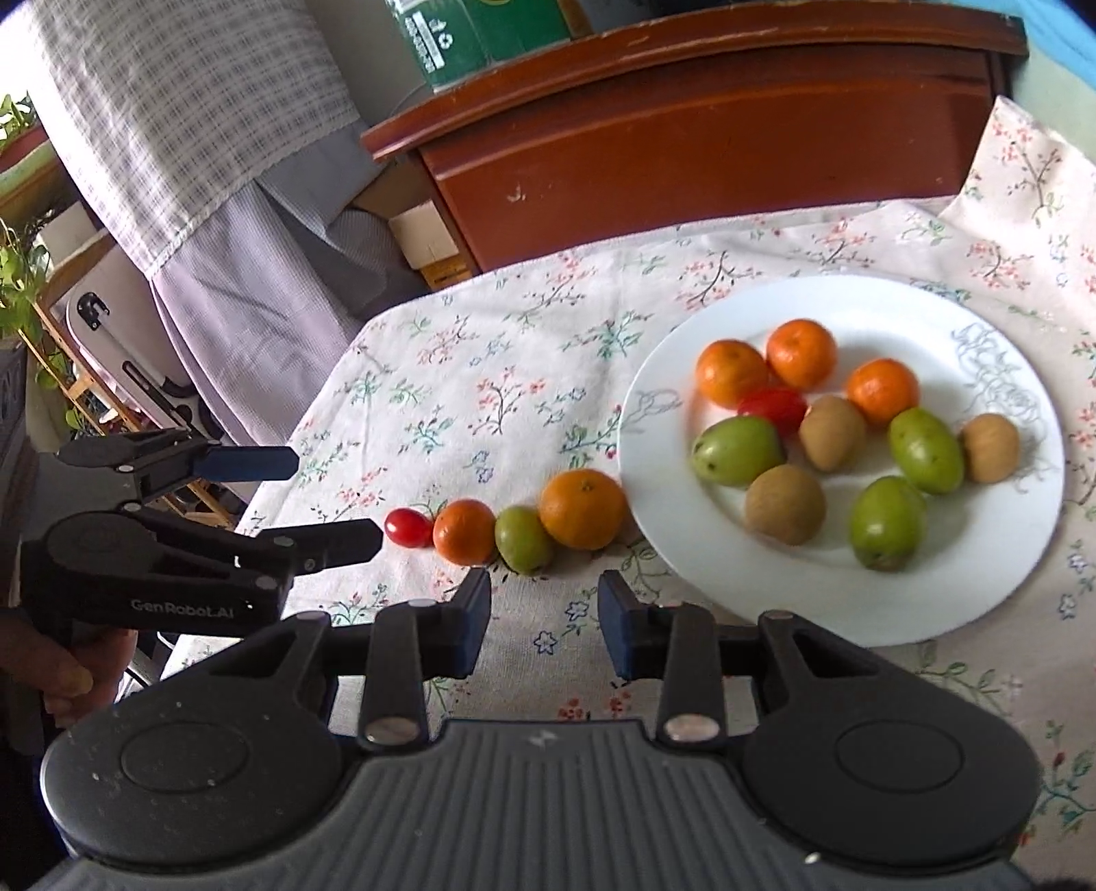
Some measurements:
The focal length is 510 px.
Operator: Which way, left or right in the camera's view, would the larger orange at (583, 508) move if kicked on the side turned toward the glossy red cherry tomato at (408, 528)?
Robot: right
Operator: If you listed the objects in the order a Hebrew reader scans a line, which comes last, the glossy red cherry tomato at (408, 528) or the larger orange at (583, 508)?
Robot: the glossy red cherry tomato
